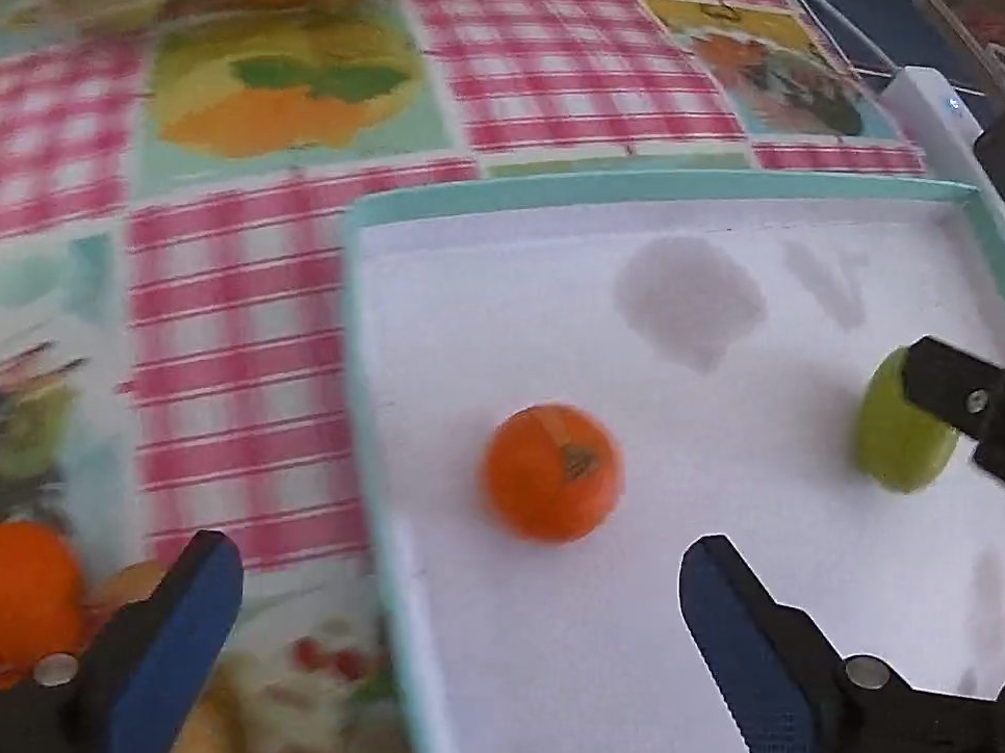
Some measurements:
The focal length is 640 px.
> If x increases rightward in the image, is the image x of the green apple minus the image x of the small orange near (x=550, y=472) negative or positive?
positive
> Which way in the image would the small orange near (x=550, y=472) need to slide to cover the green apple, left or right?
right
